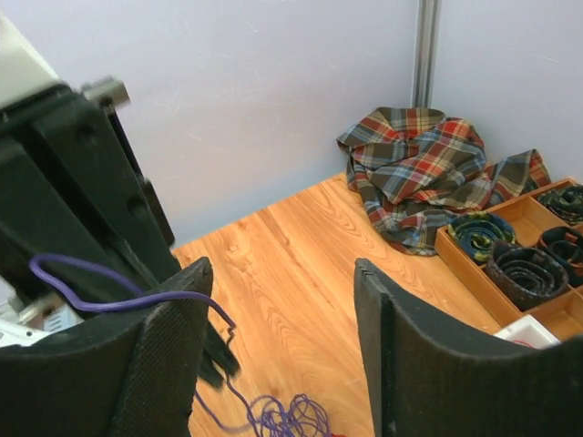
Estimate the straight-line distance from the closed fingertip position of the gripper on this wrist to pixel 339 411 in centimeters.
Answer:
41.1

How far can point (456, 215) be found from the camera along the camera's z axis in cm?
65.1

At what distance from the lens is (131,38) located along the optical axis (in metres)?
0.563

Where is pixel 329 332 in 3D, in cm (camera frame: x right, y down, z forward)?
(5.6, 16.6, 57.0)

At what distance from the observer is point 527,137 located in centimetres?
68.7

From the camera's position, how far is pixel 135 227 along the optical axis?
0.154 meters

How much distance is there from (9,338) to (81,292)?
33.4cm

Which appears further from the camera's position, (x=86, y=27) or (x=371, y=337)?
(x=86, y=27)

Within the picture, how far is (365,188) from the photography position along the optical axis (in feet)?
2.461

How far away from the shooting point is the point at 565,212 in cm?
58.6

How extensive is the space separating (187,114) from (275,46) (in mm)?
190

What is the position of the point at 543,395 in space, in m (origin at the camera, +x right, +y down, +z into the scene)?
(0.026, 0.018, 0.040)

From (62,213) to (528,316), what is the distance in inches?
19.74

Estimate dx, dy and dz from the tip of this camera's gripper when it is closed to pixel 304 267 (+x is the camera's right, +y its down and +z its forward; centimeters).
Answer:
(2.6, 6.4, 51.7)

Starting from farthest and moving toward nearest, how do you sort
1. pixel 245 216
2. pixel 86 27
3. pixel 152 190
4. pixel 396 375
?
pixel 245 216 → pixel 86 27 → pixel 152 190 → pixel 396 375

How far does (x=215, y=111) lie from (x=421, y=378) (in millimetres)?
671

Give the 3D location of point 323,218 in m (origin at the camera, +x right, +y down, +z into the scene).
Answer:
(0.062, 0.001, 0.746)

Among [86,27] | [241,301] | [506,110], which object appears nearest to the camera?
[86,27]

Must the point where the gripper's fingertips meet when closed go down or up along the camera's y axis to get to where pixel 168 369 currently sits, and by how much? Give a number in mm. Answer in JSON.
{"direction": "down", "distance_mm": 19}

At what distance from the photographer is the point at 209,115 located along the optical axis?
68.2 centimetres

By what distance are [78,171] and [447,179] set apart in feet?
2.217

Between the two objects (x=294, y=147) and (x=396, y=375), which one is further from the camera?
(x=294, y=147)

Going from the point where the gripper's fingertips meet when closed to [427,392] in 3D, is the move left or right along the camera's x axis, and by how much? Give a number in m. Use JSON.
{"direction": "right", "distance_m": 0.025}

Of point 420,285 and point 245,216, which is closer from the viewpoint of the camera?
point 420,285

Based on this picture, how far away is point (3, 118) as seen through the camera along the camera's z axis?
0.435 ft

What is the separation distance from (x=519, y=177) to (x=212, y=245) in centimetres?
57.4

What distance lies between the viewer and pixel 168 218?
0.764 meters
